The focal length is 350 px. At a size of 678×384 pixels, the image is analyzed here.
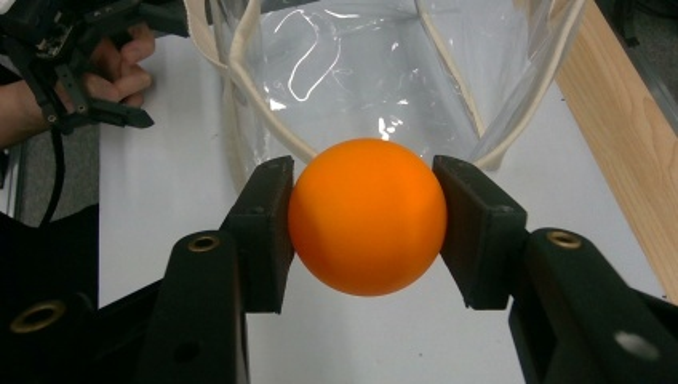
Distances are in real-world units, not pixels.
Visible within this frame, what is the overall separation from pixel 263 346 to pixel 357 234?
0.264 metres

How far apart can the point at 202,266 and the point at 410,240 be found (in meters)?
0.047

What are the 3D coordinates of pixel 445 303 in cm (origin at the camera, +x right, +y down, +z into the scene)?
(9.4, 9.8, 30.5)

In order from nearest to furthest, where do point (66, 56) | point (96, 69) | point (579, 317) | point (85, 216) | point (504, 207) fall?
point (579, 317) → point (504, 207) → point (66, 56) → point (96, 69) → point (85, 216)

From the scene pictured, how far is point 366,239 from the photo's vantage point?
0.084 m

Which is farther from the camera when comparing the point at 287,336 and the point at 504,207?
the point at 287,336

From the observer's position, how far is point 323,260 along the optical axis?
0.291 ft

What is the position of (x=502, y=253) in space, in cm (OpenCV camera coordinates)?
(3.7, 1.4, 7.8)

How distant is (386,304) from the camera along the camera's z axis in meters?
0.309

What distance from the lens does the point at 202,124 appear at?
38.2 cm

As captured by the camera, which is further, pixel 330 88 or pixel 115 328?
pixel 330 88

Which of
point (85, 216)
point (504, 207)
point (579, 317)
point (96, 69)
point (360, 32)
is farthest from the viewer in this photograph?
point (85, 216)

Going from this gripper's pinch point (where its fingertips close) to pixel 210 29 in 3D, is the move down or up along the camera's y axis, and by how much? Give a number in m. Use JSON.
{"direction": "up", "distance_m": 0.110}

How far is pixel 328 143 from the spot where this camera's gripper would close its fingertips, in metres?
0.258

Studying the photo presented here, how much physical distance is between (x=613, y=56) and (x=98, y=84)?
54.2 cm

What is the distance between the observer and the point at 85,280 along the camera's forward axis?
43.7 cm

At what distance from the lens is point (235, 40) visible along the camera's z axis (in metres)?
0.148

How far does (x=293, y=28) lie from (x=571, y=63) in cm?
32.4

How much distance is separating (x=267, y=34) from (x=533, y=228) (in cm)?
35.7

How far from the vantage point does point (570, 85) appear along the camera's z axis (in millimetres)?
384

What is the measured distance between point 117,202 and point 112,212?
0.011 metres

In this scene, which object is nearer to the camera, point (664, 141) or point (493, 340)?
point (493, 340)

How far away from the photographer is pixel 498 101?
1.186 ft

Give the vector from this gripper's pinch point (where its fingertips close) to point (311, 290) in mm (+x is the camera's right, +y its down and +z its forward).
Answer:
(-34, 84, 205)

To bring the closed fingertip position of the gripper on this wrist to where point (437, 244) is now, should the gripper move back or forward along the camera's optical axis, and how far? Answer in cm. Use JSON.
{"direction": "back", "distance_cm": 2.2}

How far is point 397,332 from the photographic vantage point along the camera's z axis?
30.1 centimetres

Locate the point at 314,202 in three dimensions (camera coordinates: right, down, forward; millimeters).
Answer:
(-6, 3, 89)
